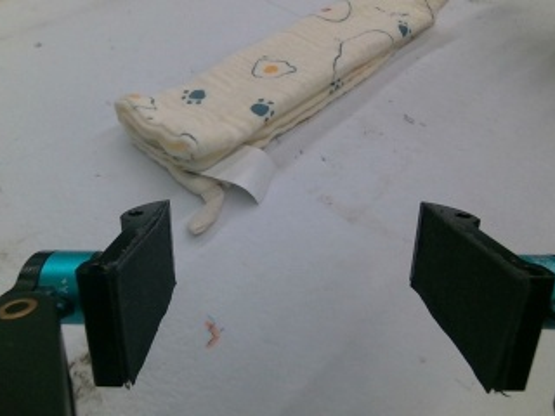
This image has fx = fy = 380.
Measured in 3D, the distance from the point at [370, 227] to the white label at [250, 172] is 2.8 in.
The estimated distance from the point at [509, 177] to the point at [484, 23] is 8.1 in.
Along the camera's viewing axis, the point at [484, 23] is 14.1 in out.
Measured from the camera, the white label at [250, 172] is 8.0 in away.
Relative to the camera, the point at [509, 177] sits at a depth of 9.2 in.
